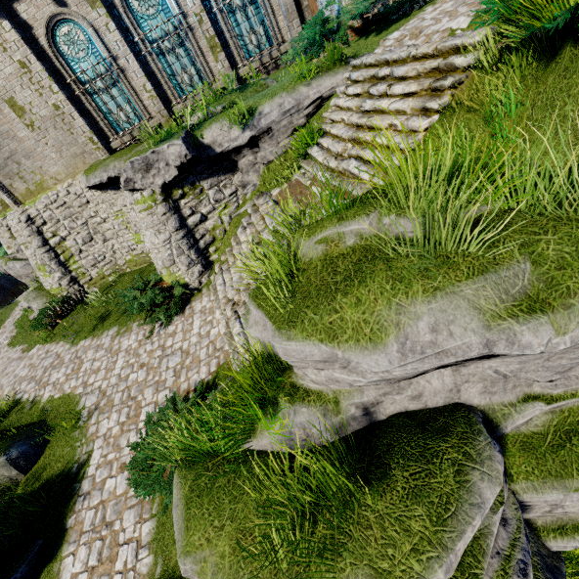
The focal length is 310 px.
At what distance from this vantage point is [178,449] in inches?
166

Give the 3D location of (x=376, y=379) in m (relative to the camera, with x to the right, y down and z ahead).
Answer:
(0.80, 0.84, 2.95)

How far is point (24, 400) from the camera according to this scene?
9.99 metres

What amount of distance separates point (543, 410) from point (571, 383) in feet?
1.25

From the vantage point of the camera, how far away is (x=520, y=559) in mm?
2679

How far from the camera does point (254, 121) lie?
353 inches

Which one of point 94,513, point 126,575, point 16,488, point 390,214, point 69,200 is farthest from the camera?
point 69,200

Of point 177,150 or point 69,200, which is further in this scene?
point 69,200

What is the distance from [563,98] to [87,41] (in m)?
14.4

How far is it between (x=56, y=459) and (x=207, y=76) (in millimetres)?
13671

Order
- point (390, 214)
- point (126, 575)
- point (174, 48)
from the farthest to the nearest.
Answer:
point (174, 48), point (126, 575), point (390, 214)

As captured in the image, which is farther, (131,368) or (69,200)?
(69,200)

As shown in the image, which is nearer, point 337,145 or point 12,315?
point 337,145

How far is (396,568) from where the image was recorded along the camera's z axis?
245 cm

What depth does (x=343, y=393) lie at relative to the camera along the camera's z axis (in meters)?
3.50

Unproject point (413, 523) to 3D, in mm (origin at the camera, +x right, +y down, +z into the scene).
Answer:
(964, 1830, 2506)

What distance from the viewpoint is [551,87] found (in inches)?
160

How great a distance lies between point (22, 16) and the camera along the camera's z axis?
10.2 metres

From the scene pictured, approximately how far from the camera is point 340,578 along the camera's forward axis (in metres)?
2.49

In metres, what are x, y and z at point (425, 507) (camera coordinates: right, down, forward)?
(1.08, 1.73, 2.55)

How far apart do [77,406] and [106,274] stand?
7.70 meters

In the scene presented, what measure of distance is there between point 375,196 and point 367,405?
2.45 metres

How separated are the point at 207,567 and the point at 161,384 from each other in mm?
5529
